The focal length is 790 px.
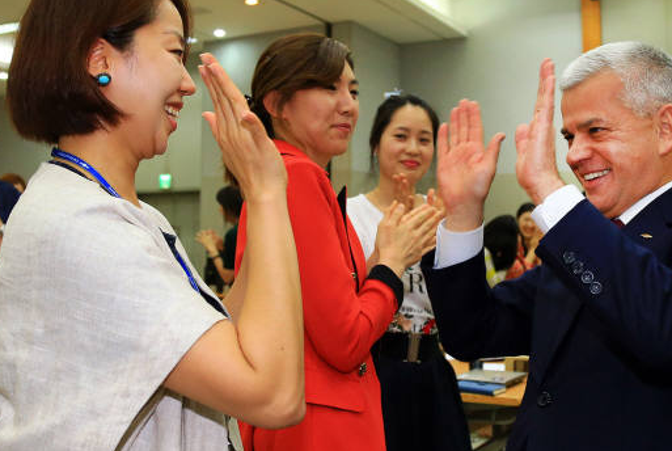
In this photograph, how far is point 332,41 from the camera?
2.11 m

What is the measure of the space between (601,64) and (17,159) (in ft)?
46.3

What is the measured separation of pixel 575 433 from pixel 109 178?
0.90 meters

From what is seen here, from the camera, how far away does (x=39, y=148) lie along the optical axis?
14107mm

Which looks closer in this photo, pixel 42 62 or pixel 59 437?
pixel 59 437

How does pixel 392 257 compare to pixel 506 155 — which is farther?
pixel 506 155

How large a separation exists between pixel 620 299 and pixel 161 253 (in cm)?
71

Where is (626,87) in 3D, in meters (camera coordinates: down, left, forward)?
(-0.26, -0.55, 1.51)

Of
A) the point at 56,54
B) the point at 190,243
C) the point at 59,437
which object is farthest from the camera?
the point at 190,243

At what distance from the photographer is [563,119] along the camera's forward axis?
1624mm

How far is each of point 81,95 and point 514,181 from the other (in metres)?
10.0

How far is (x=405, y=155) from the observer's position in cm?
317

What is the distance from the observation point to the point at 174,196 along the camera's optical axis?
12.2 m

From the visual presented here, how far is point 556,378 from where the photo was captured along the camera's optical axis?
4.73ft

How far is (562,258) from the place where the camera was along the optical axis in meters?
1.30

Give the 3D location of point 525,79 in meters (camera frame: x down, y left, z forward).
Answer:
(-1.95, -2.54, 10.62)

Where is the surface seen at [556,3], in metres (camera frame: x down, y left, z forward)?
(-2.93, -2.90, 10.51)

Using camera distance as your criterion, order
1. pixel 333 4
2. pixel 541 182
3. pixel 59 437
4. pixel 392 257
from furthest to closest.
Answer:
pixel 333 4, pixel 392 257, pixel 541 182, pixel 59 437

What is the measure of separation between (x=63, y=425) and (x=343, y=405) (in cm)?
84

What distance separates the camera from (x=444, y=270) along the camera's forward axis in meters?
1.74

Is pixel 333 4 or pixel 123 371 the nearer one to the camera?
pixel 123 371

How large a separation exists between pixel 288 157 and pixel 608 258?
2.72ft

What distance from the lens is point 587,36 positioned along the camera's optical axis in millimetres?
10239
